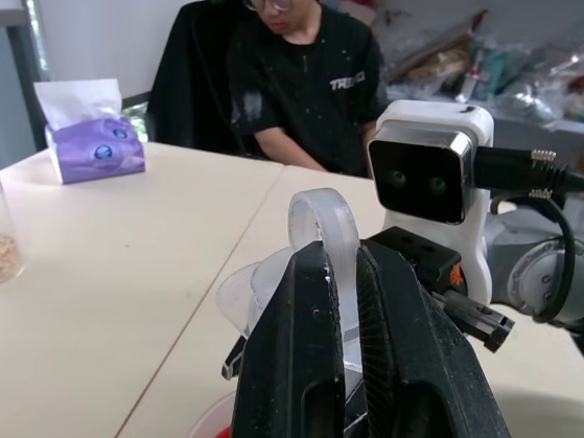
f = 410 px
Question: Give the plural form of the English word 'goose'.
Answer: The plural of 'goose' is 'geese'.

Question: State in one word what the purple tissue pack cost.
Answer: Unknown

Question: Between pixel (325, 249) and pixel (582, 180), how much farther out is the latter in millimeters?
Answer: 48 millimetres

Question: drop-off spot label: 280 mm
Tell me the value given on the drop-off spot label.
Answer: The drop-off spot label gives 280 mm.

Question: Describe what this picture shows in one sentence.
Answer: A black gripper holds a translucent, pale plastic item above a light table, with a white robot arm carrying a camera, a purple tissue pack and a seated person in a black T-shirt beyond it.

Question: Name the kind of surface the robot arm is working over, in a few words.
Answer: A pale cream tabletop

